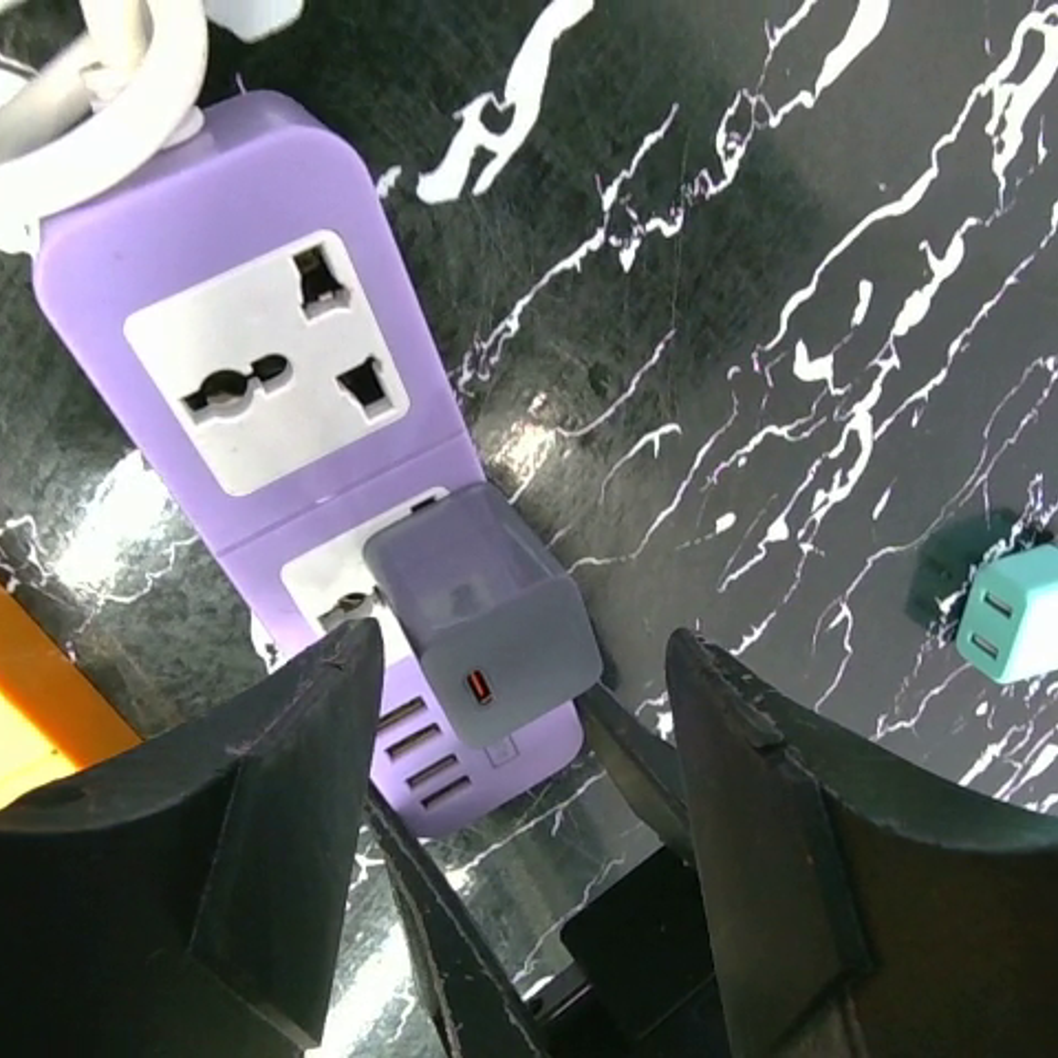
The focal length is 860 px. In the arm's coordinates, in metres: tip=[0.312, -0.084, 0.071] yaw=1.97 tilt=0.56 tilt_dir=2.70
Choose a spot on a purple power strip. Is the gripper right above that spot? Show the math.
Purple power strip: pixel (265, 177)
Where the gripper would land: (525, 648)
Error right in the picture ≈ -0.031 m
Error up in the picture ≈ 0.075 m
Picture right, in the arm's axes = (cos(yaw), sin(yaw)) = (cos(1.97), sin(1.97)) = (-0.389, 0.921)
Picture up, in the arm's axes = (-sin(yaw), cos(yaw)) = (-0.921, -0.389)
Move = error right × picture right + error up × picture up = -0.031 × (-0.389, 0.921) + 0.075 × (-0.921, -0.389) = (-0.057, -0.058) m
Target = tip + move = (0.312, -0.084) + (-0.057, -0.058) = (0.255, -0.142) m
Distance to move = √((-0.057)² + (-0.058)²) = 0.081 m
Lined up (within 0.02 m)? 0.081 ≥ 0.02, so no
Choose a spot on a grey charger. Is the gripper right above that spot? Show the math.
Grey charger: pixel (492, 616)
Where the gripper would land: (525, 648)
Error right in the picture ≈ -0.009 m
Error up in the picture ≈ 0.014 m
Picture right, in the arm's axes = (cos(yaw), sin(yaw)) = (cos(1.97), sin(1.97)) = (-0.389, 0.921)
Picture up, in the arm's axes = (-sin(yaw), cos(yaw)) = (-0.921, -0.389)
Move = error right × picture right + error up × picture up = -0.009 × (-0.389, 0.921) + 0.014 × (-0.921, -0.389) = (-0.009, -0.014) m
Target = tip + move = (0.312, -0.084) + (-0.009, -0.014) = (0.303, -0.098) m
Distance to move = √((-0.009)² + (-0.014)²) = 0.017 m
Lined up (within 0.02 m)? 0.017 < 0.02, so yes
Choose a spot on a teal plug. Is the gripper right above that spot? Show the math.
Teal plug: pixel (1041, 605)
Where the gripper would land: (525, 648)
Error right in the picture ≈ 0.206 m
Error up in the picture ≈ -0.067 m (as if seen from straight overhead; perspective puts the point's pixel above the landing spot)
Picture right, in the arm's axes = (cos(yaw), sin(yaw)) = (cos(1.97), sin(1.97)) = (-0.389, 0.921)
Picture up, in the arm's axes = (-sin(yaw), cos(yaw)) = (-0.921, -0.389)
Move = error right × picture right + error up × picture up = 0.206 × (-0.389, 0.921) + (-0.067) × (-0.921, -0.389) = (-0.018, 0.216) m
Target = tip + move = (0.312, -0.084) + (-0.018, 0.216) = (0.294, 0.132) m
Distance to move = √((-0.018)² + 0.216²) = 0.217 m
Lined up (within 0.02 m)? 0.217 ≥ 0.02, so no
